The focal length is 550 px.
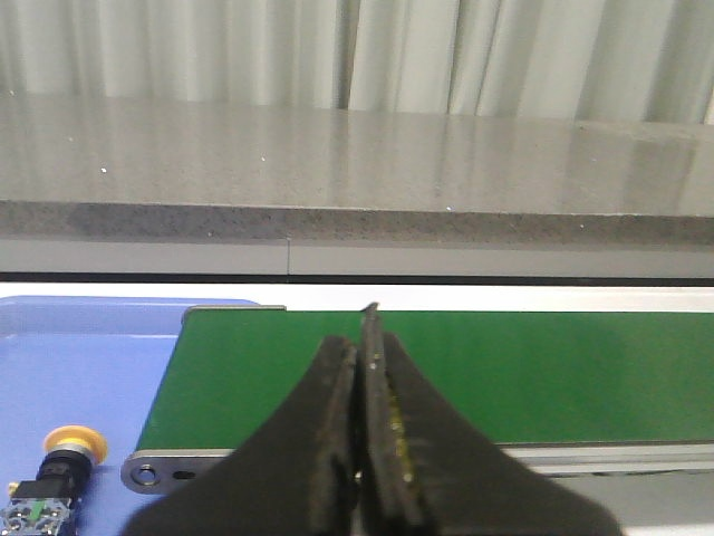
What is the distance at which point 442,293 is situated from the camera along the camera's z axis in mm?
620

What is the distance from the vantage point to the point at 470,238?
0.610m

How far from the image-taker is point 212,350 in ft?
1.287

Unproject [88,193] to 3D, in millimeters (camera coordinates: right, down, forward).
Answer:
(-286, -52, 585)

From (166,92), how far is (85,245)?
1.956 ft

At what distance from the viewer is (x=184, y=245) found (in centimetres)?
59.7

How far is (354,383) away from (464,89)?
1097 mm

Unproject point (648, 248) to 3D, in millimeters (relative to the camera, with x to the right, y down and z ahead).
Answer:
(341, 6, 647)

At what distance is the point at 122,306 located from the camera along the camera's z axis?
50.6 centimetres

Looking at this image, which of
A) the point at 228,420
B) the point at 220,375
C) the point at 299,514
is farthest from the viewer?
the point at 220,375

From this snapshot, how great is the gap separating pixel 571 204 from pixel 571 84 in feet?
1.986

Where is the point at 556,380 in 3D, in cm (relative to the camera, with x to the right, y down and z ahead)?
(13.6, 9.4, 37.7)

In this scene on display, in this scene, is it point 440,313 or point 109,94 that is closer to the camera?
point 440,313

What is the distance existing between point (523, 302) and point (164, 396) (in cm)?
40.7

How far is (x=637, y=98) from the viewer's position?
116.7 centimetres

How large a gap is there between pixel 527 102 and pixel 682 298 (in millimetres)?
640

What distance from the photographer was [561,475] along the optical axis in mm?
337

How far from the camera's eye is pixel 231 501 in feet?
0.202

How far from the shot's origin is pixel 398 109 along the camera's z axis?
1.160m

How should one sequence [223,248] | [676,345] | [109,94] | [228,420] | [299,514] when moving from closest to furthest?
[299,514] → [228,420] → [676,345] → [223,248] → [109,94]

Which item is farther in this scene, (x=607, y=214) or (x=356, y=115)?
(x=356, y=115)

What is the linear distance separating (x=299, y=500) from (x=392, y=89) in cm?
114.3

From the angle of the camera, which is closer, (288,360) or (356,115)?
(288,360)
